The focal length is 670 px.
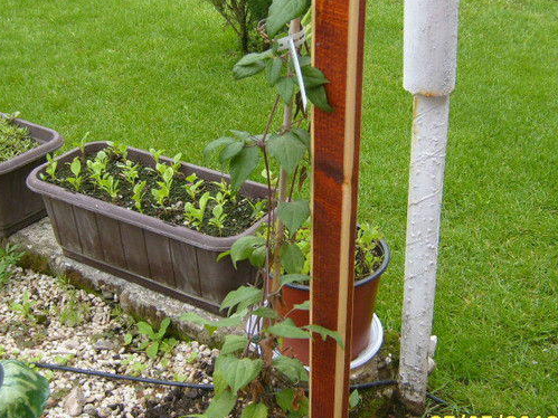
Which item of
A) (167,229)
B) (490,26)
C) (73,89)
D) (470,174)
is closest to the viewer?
(167,229)

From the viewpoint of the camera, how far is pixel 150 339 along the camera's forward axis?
8.58 feet

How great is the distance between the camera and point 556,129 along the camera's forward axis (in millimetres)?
3923

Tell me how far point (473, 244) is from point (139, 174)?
60.5 inches

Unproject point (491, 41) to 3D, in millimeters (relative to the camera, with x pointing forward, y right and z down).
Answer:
(5131, 1668, -1312)

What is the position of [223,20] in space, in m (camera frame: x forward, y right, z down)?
(5.68, -0.48, -1.61)

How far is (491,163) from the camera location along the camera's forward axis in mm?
3598

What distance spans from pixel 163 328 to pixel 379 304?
86 centimetres

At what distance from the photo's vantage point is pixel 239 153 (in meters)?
1.58

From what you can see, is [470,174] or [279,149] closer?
[279,149]

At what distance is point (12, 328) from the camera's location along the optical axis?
274 centimetres

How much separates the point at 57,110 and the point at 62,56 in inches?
37.5

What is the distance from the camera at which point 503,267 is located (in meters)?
2.85

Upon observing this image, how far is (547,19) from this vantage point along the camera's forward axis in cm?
557

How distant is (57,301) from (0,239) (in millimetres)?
472

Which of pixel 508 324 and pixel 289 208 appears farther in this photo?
pixel 508 324

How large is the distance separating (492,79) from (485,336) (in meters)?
2.58

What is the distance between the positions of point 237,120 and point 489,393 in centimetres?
235

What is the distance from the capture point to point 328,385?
169cm

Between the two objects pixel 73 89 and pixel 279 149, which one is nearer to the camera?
pixel 279 149

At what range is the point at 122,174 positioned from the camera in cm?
296

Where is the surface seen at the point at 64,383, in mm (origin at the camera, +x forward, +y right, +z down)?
(2445, -770, 628)

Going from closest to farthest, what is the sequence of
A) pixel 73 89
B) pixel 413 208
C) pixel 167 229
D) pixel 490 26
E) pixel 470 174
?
pixel 413 208 → pixel 167 229 → pixel 470 174 → pixel 73 89 → pixel 490 26
